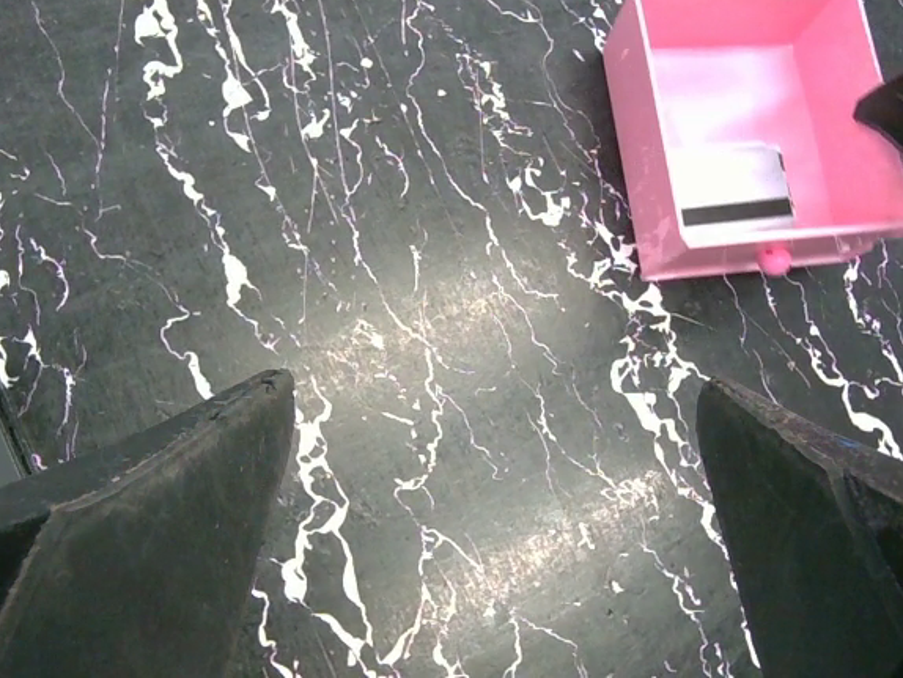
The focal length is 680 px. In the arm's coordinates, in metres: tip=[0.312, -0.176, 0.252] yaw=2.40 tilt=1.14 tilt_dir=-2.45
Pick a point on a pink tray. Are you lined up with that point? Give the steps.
Pink tray: pixel (740, 60)
Going straight down, the gripper lands at: (377, 441)
Offset right in the picture ≈ 0.239 m
Offset up in the picture ≈ 0.266 m
Picture right, in the arm's axes = (cos(yaw), sin(yaw)) = (cos(2.40), sin(2.40)) = (-0.737, 0.675)
Picture up, in the arm's axes = (-sin(yaw), cos(yaw)) = (-0.675, -0.737)
Move = offset right × picture right + offset up × picture up = 0.239 × (-0.737, 0.675) + 0.266 × (-0.675, -0.737) = (-0.356, -0.035) m
Goal = tip + move = (0.312, -0.176) + (-0.356, -0.035) = (-0.044, -0.211) m
Length of the move = √((-0.356)² + (-0.035)²) = 0.358 m
Lined up (within 0.02 m)? 0.358 ≥ 0.02, so no
